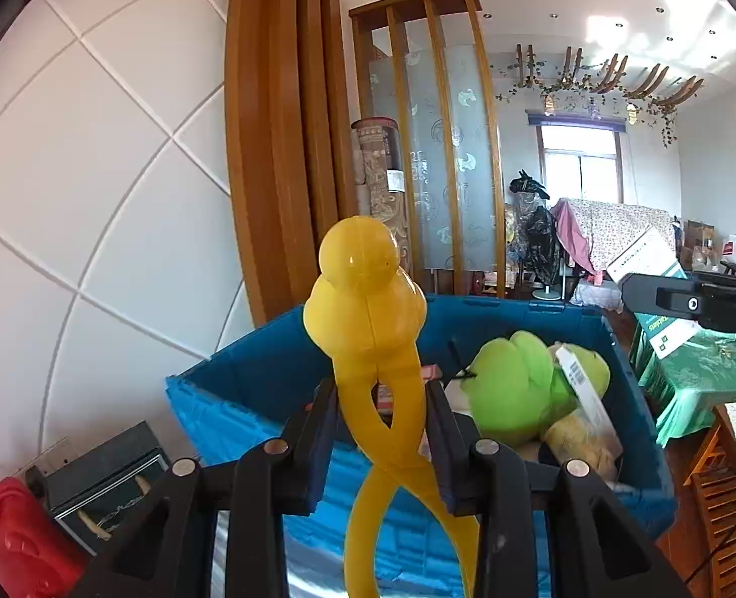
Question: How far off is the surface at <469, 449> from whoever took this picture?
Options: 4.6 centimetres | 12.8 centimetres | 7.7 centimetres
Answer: 7.7 centimetres

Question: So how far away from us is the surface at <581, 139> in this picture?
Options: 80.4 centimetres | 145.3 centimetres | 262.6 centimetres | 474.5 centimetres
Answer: 262.6 centimetres

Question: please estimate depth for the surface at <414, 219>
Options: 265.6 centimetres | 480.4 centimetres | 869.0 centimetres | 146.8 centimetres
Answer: 146.8 centimetres

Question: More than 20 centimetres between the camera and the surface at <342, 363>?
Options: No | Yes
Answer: No

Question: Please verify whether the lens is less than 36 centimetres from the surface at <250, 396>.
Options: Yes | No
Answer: No

